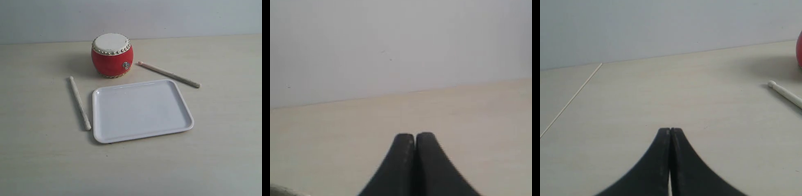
Check if the spot at pixel 383,81 is closer to camera than the spot at pixel 442,191.
No
What distance separates the spot at pixel 273,41 from the spot at pixel 442,191 (metres)?
0.607 m
How much distance separates the camera from the spot at pixel 412,182 (metres)?
0.091 m
Where along the depth axis is the spot at pixel 306,55, counting from the camera (metres)?
0.645 m
More than 0.44 m between the camera and the spot at pixel 502,2?
Yes
